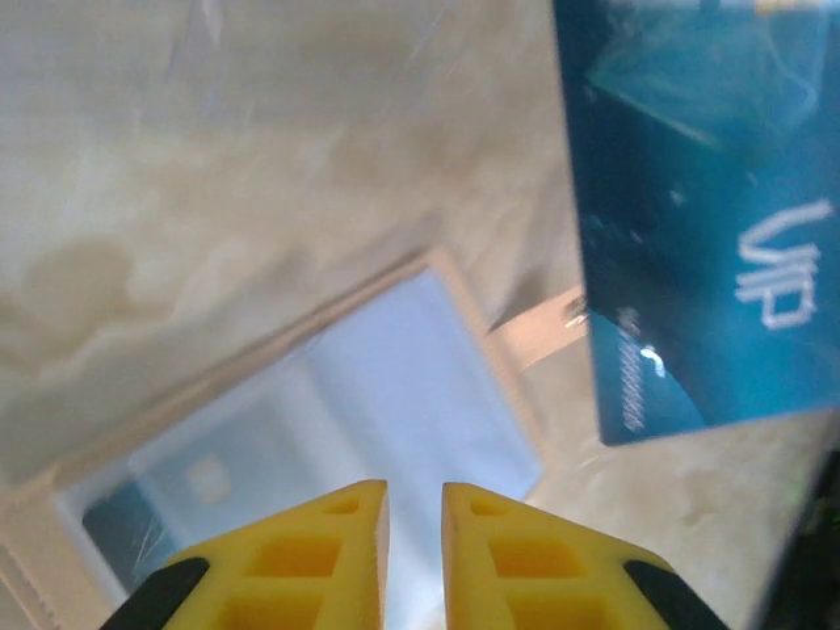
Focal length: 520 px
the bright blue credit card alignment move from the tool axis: 38 mm right, 68 mm up
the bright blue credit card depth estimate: 68 mm
